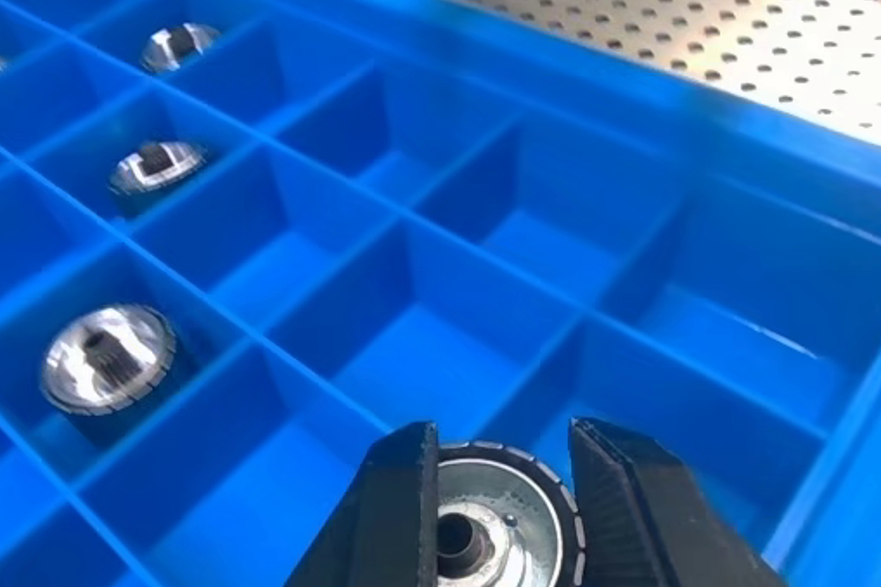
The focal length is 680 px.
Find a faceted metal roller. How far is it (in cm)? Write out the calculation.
Location: (115, 362)
Opposite edges: (61, 409), (166, 321)
Apparent size = √((166 − 61)² + (409 − 321)²) = 137 px
True size ≈ 3.4 cm
Depth = focal length × true size ÷ apparent size = 680 × 3.4 ÷ 137 = 16.9 cm
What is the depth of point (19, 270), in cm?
21.7
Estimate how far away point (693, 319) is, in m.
0.19
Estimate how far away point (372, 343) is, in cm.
19.6
